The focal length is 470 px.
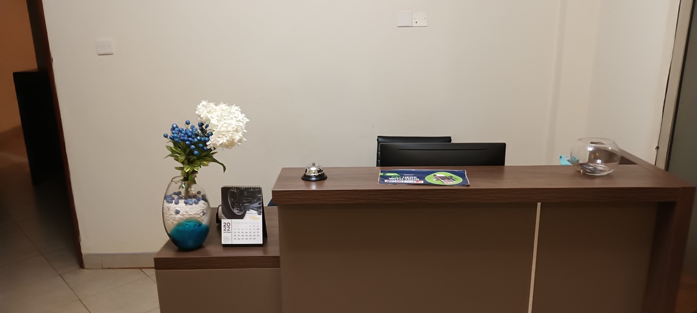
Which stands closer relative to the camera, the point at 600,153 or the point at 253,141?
the point at 600,153

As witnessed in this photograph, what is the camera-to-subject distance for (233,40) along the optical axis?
2.98 m

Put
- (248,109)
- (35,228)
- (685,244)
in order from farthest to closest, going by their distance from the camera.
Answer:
1. (35,228)
2. (248,109)
3. (685,244)

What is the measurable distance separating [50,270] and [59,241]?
509 millimetres

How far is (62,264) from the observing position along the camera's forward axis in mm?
3379

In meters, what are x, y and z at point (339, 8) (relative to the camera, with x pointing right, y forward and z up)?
(-0.05, 2.95, 0.93)

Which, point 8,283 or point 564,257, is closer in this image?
point 564,257

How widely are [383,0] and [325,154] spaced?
1.05 meters

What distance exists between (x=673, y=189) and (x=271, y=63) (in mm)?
2251

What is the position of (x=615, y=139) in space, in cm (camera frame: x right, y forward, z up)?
(150, 267, 10)

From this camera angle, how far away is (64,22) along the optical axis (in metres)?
2.93

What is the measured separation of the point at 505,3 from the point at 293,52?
136 centimetres

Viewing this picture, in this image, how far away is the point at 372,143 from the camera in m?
3.16

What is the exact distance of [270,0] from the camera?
2.93 m

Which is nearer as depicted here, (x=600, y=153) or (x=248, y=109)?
(x=600, y=153)

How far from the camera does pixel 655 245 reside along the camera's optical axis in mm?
1666

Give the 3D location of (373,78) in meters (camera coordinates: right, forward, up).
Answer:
(0.16, 3.06, 0.51)

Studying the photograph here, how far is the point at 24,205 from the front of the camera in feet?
14.8

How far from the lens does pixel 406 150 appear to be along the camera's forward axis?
6.51 feet

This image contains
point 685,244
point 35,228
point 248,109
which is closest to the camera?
point 685,244

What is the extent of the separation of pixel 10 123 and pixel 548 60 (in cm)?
714

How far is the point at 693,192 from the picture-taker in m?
1.56

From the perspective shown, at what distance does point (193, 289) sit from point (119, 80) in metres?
1.85
